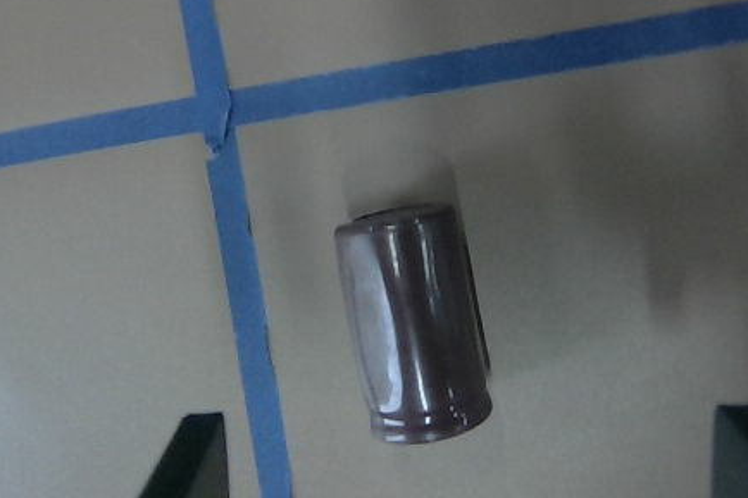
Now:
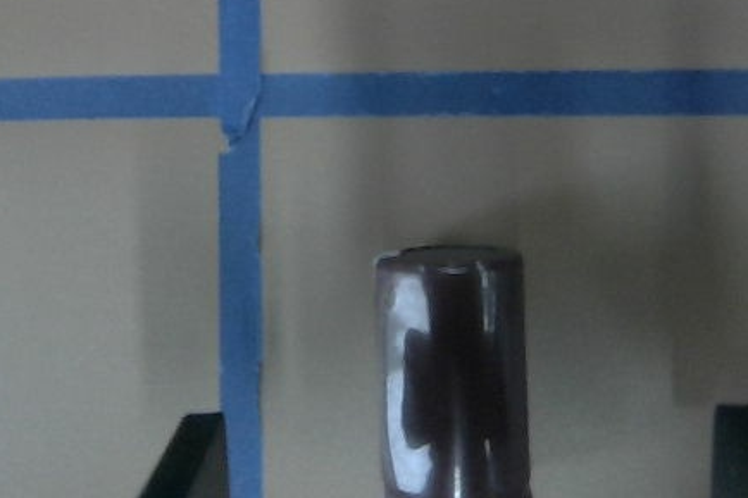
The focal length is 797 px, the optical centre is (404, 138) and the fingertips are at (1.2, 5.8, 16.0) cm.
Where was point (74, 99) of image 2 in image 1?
[85, 135]
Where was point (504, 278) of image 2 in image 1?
[435, 227]
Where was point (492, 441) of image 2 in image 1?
[444, 359]
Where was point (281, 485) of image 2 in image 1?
[299, 423]
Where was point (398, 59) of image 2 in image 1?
[338, 60]
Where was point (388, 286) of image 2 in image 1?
[346, 249]
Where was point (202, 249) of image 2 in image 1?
[205, 241]
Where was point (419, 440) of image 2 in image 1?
[387, 367]
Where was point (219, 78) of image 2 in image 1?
[196, 99]
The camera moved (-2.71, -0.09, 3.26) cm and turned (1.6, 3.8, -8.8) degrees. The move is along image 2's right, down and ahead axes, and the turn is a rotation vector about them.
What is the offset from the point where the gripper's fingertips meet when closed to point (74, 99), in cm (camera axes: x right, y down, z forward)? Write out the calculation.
Same point in image 1: (85, 135)
Lens distortion: small
Corrected for the turn = (85, 135) rotated by (-1.6, -3.8, 8.8) degrees = (25, 103)
Parallax in x = 25 − 74 = -49 px
Pixels from centre = 25 − 404 = -379 px
Depth = (focal length × move right − pixels from centre × move ahead) ÷ parallax = (797 × (-2.71) − (-379) × 3.26) ÷ (-49) = (-2159.87 − (-1235.54)) ÷ (-49) = -924.33 ÷ (-49) = 18.9 cm
Right of the camera = (x − centre x) × depth ÷ focal length = (74 − 404) × 18.9 ÷ 797 = -7.8 cm
Down from the camera = (y − centre y) × depth ÷ focal length = (99 − 138) × 18.9 ÷ 797 = -0.9 cm
From the fingertips = (right, down, depth) − fingertips = (-7.8, -0.9, 18.9) − (1.2, 5.8, 16.0) = (-9.0, -6.7, 2.9) cm
Between the fingers? no
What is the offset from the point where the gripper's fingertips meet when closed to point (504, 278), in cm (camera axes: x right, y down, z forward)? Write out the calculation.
Same point in image 1: (435, 227)
Lens distortion: small
Corrected for the turn = (435, 227) rotated by (-1.6, -3.8, 8.8) degrees = (367, 249)
Parallax in x = 367 − 504 = -137 px
Pixels from centre = 367 − 404 = -37 px
Depth = (focal length × move right − pixels from centre × move ahead) ÷ parallax = (797 × (-2.71) − (-37) × 3.26) ÷ (-137) = (-2159.87 − (-120.62)) ÷ (-137) = -2039.25 ÷ (-137) = 14.9 cm
Right of the camera = (x − centre x) × depth ÷ focal length = (504 − 404) × 14.9 ÷ 797 = 1.9 cm
Down from the camera = (y − centre y) × depth ÷ focal length = (278 − 138) × 14.9 ÷ 797 = 2.6 cm
From the fingertips = (right, down, depth) − fingertips = (1.9, 2.6, 14.9) − (1.2, 5.8, 16.0) = (0.7, -3.2, -1.1) cm
Between the fingers? no
